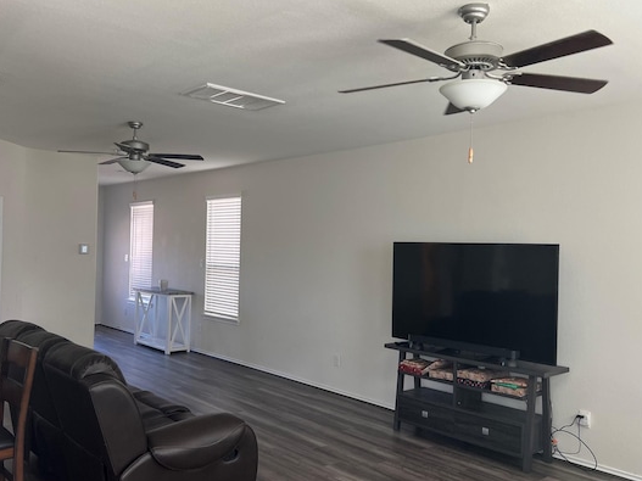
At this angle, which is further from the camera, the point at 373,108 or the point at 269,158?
the point at 269,158

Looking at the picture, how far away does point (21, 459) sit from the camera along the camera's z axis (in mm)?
2741

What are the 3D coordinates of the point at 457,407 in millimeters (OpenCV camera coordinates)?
(1076, 1319, 4506)

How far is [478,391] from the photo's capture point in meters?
4.57

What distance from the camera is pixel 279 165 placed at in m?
6.92

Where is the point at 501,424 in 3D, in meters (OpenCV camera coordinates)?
(1.33, 1.36, 4.22)

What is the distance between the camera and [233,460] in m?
3.11

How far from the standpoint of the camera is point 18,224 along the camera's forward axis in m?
6.47

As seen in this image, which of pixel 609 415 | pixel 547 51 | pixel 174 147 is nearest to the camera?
pixel 547 51

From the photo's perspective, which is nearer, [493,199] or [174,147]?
[493,199]

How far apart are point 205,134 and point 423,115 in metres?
2.14

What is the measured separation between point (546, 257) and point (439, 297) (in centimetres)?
96

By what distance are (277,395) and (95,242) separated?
127 inches

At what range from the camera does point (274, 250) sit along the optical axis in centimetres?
697

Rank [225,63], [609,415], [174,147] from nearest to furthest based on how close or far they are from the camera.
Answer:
1. [225,63]
2. [609,415]
3. [174,147]

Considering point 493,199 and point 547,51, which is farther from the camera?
point 493,199

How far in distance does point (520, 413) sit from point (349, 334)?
7.02 feet

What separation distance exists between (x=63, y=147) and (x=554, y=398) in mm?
5675

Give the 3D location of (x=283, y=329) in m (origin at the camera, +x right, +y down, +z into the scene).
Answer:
(-0.45, 1.07, 6.80)

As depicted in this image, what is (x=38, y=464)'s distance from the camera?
3.82 metres

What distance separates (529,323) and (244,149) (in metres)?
3.47

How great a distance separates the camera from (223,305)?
25.5 feet

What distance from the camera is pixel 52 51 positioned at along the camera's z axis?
3161 millimetres
